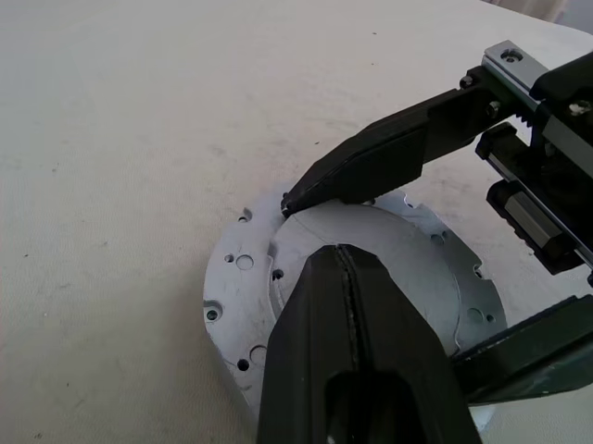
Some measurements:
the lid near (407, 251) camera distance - 11.9 centimetres.
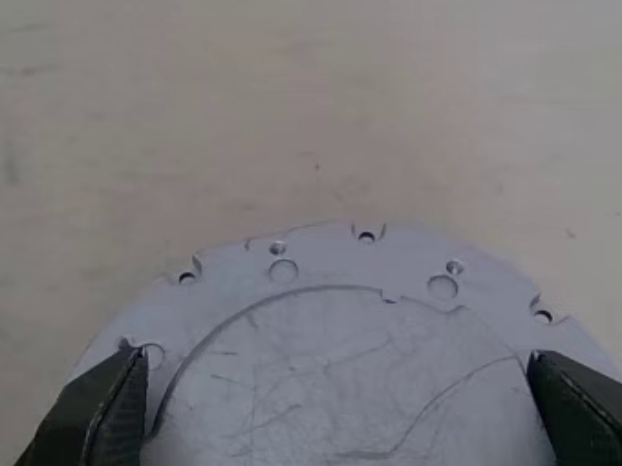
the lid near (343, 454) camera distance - 9.1 centimetres.
